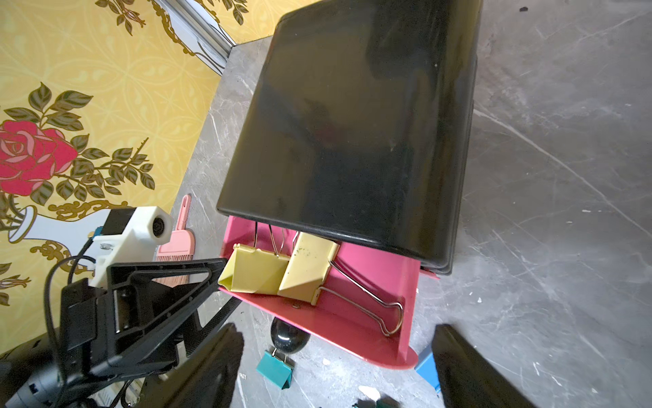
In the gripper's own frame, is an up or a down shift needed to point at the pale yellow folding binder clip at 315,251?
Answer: Move the gripper down.
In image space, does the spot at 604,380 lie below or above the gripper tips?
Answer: In the frame, the spot at 604,380 is below the gripper tips.
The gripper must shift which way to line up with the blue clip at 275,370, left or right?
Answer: Left, as far as I can tell.
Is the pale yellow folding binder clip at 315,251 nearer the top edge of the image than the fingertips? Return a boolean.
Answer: True.
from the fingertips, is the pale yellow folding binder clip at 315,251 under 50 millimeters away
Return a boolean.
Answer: false
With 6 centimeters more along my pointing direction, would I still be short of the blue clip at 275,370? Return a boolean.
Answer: true
